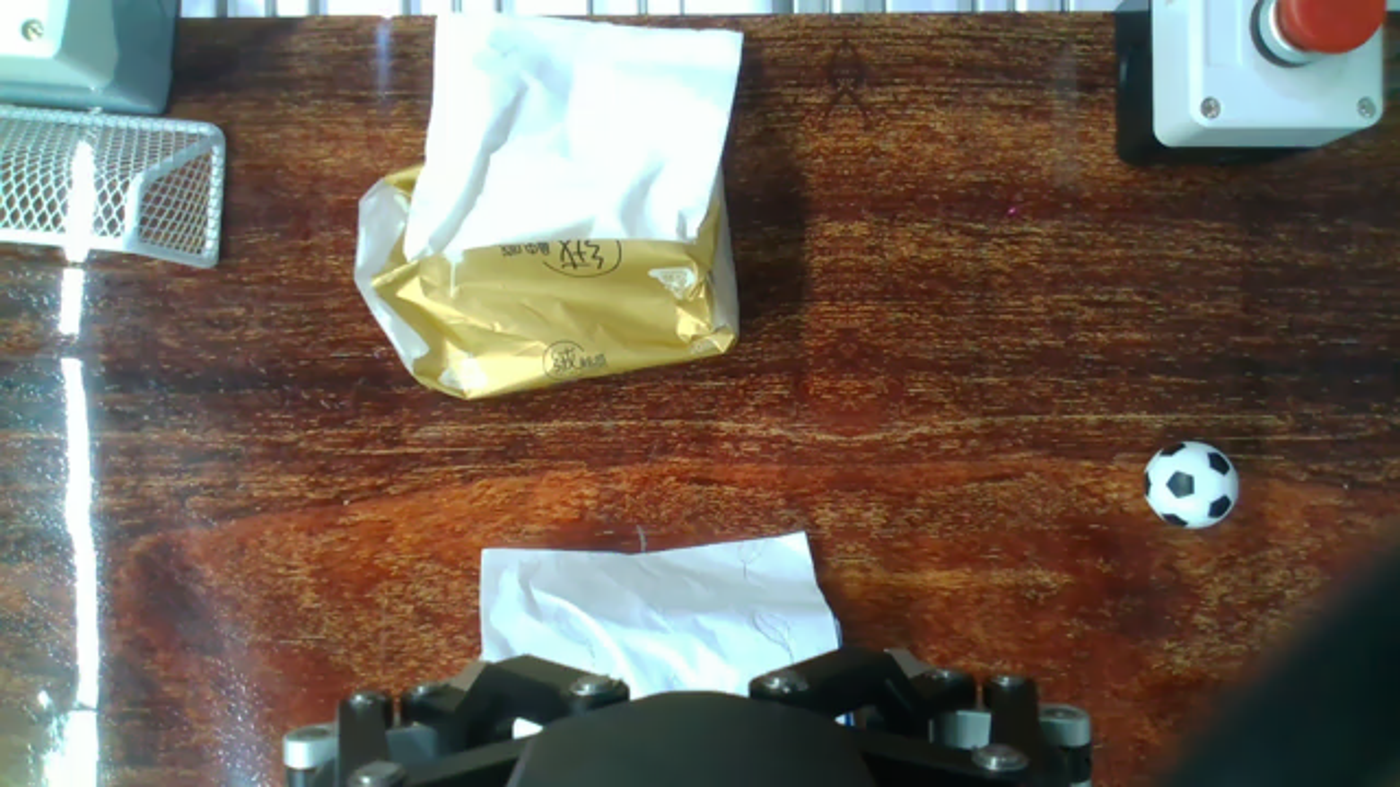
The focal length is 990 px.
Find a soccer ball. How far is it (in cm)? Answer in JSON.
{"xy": [1193, 479], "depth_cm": 39.6}
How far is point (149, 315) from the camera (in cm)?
42.3
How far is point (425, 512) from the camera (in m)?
0.424
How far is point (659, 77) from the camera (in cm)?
41.2
